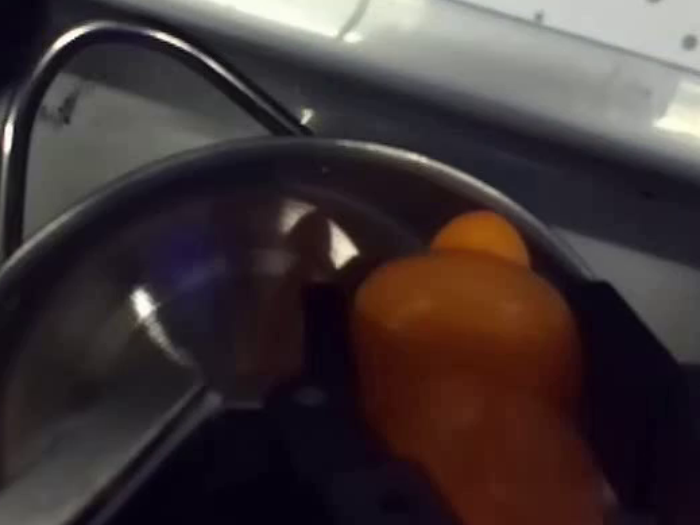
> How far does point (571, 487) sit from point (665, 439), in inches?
1.0 inches
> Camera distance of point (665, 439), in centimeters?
13.4 centimeters
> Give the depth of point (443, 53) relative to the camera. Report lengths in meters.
0.158 meters
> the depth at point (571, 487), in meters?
0.154 meters
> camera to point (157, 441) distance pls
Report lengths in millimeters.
112 millimeters
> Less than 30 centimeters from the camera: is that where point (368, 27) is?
yes
